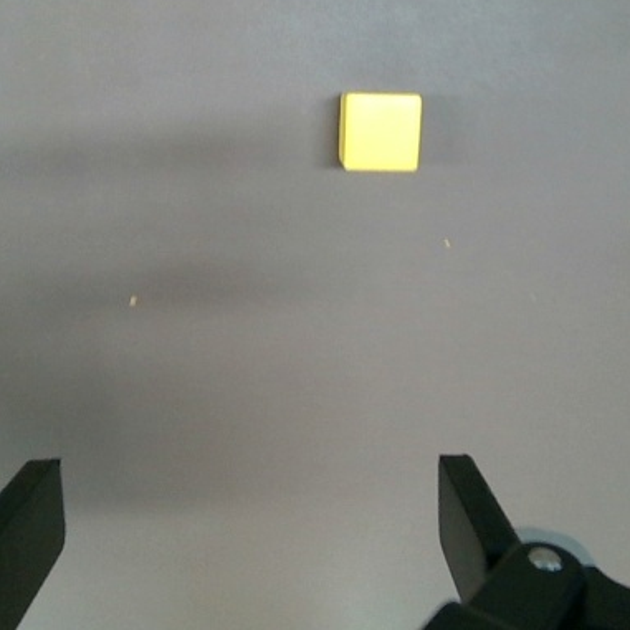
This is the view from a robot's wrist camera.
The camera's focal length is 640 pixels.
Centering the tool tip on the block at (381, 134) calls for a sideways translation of 7.0 cm right.
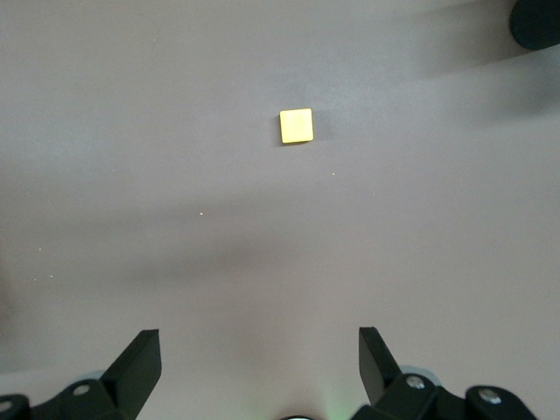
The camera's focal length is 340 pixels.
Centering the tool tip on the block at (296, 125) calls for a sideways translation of 3.6 cm right.
